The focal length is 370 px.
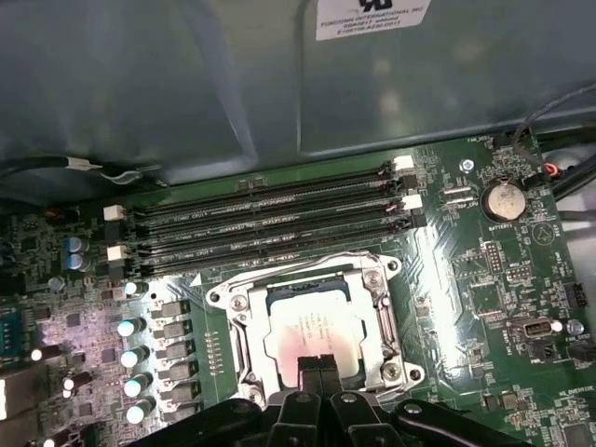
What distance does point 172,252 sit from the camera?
0.193 meters

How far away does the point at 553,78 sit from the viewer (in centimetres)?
15.5

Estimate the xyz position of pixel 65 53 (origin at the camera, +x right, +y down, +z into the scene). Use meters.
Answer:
(-0.059, -0.045, 0.094)

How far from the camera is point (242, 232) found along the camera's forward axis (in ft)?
0.638

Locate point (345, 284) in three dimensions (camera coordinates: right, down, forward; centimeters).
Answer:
(2.5, 2.9, 18.8)

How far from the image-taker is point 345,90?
135 millimetres

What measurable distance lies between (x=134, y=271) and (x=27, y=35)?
0.119 metres

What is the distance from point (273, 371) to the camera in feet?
0.591

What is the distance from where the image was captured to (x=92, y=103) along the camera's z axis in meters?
0.119

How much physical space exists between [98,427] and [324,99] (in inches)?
7.46

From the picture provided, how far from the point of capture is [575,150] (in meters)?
0.220

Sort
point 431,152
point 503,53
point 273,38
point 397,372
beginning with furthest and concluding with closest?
1. point 431,152
2. point 397,372
3. point 503,53
4. point 273,38

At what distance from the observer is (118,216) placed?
0.590 feet

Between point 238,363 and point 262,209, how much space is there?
0.079 metres

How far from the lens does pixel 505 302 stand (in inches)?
7.57

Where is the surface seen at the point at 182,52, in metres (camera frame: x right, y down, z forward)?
(-0.031, -0.048, 0.101)

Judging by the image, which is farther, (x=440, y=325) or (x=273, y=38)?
(x=440, y=325)

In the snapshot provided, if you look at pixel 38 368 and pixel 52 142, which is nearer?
pixel 52 142

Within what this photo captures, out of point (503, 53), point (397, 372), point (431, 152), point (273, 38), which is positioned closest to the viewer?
point (273, 38)

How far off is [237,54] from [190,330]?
0.452ft

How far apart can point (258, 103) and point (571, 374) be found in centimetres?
20.3

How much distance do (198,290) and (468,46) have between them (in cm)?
15.9

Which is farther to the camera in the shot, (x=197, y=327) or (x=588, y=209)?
(x=588, y=209)
